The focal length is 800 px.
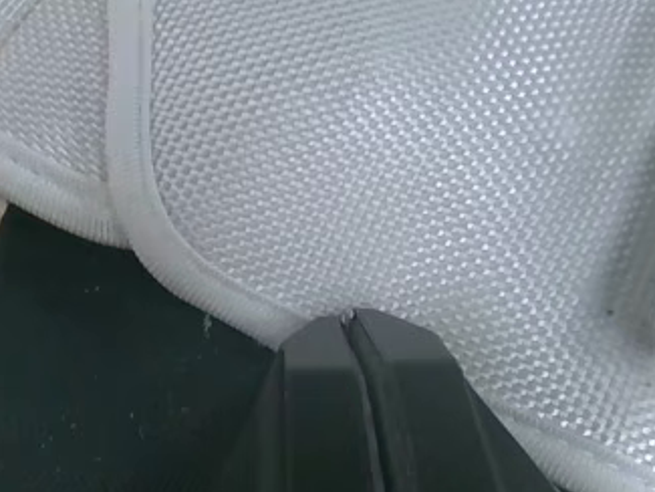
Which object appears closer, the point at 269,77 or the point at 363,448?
the point at 363,448

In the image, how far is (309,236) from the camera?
9.9cm

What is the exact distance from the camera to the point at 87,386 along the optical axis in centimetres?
9.3

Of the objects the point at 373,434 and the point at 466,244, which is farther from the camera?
the point at 466,244

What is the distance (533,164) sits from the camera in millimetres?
106

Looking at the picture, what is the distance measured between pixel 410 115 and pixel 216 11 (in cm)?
3.0

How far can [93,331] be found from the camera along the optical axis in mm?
97

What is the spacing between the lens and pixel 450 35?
11.0cm

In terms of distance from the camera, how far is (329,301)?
0.314ft

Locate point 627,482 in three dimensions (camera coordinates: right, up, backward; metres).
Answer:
(0.034, -0.027, -0.090)

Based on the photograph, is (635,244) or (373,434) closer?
(373,434)

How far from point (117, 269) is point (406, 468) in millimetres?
54

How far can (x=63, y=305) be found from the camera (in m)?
0.099

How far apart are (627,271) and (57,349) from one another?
7.3 centimetres

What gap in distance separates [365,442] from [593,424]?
41mm

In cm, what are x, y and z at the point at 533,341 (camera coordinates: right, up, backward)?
(2.5, -1.2, -9.6)

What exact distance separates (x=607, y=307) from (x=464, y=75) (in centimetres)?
3.6

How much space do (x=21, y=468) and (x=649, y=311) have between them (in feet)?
0.258

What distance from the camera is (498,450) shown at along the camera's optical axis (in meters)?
0.065

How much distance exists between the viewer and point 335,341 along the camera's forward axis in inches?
3.25

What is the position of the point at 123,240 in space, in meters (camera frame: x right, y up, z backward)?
(-0.026, 0.001, -0.101)
